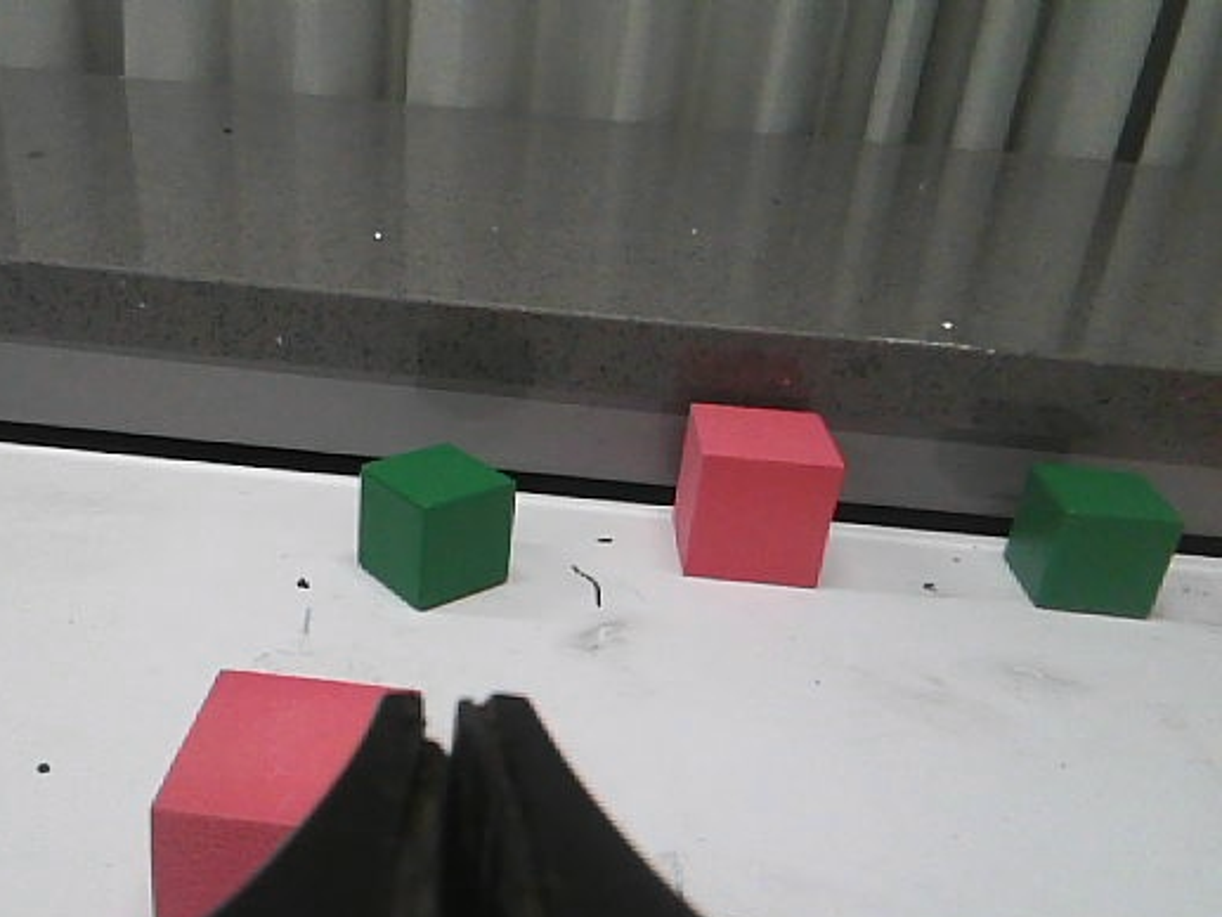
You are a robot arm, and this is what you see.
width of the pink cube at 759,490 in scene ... 70 mm
